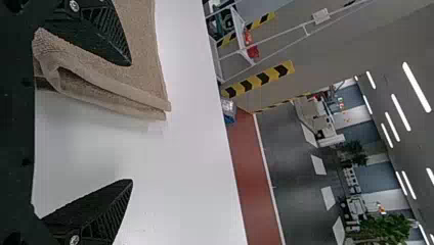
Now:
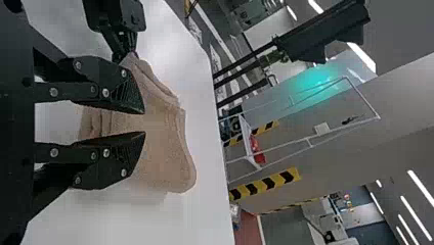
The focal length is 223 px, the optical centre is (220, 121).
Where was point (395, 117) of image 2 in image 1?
out of view
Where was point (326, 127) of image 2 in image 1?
[325, 12]
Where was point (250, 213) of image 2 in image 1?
[246, 111]
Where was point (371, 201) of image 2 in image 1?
[362, 103]
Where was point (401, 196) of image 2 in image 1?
[392, 94]
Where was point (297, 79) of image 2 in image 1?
out of view
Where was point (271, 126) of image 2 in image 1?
[266, 18]
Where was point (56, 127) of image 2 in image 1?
out of view
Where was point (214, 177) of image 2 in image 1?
[192, 19]
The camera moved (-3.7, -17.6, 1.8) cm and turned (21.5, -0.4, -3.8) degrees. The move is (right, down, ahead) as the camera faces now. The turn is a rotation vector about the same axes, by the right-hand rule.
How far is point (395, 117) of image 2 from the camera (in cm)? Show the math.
Match in image 1: out of view, so can't triangulate
Depth by eye ≈ 186.7 cm
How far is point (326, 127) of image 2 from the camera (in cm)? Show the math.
Match in image 1: (325, 12)
Lens distortion: small
Without the rotation = (325, 12) rotated by (-21.5, 0.4, 3.8) degrees = (321, 109)
Shift in y = 109 - 127 = -18 px
Pixels from centre = 109 - 121 = -12 px
Depth = (focal length × move down - pixels from centre × move ahead) / shift = (223 × (-17.6) - (-12) × 1.8) / (-18) = (-3924.8 - (-21.6)) / (-18) = -3903.2 / (-18) = 216.8 cm
